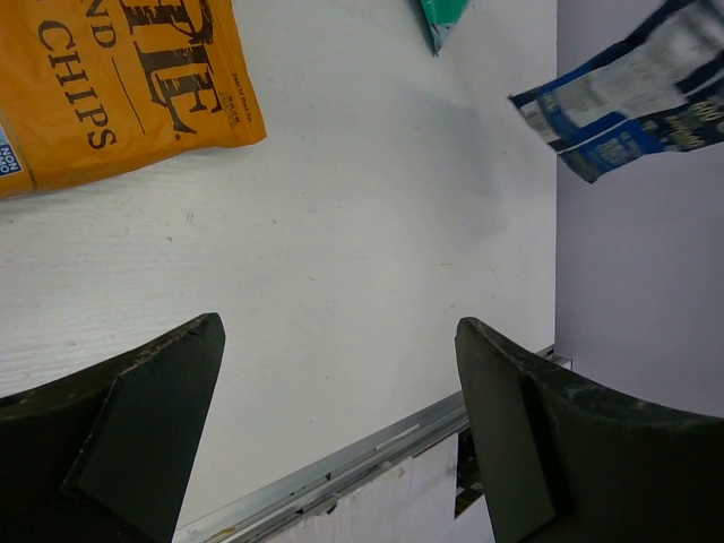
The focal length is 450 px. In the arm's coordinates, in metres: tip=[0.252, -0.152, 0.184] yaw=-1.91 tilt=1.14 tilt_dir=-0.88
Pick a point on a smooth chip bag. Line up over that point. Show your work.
Smooth chip bag: at (647, 96)
Where the gripper would land: (134, 305)
Gap right in the picture ≈ 0.317 m
Gap up in the picture ≈ 0.164 m
Picture right, in the arm's axes = (cos(yaw), sin(yaw)) = (cos(-1.91), sin(-1.91)) = (-0.333, -0.943)
Picture up, in the arm's axes = (-sin(yaw), cos(yaw)) = (0.943, -0.333)
Move = gap right × picture right + gap up × picture up = 0.317 × (-0.333, -0.943) + 0.164 × (0.943, -0.333) = (0.049, -0.354) m
New position = tip + move = (0.252, -0.152) + (0.049, -0.354) = (0.301, -0.506) m
Length of the move = √(0.049² + (-0.354)²) = 0.357 m
Lined up before the move (within 0.02 m)? 0.357 ≥ 0.02, so no
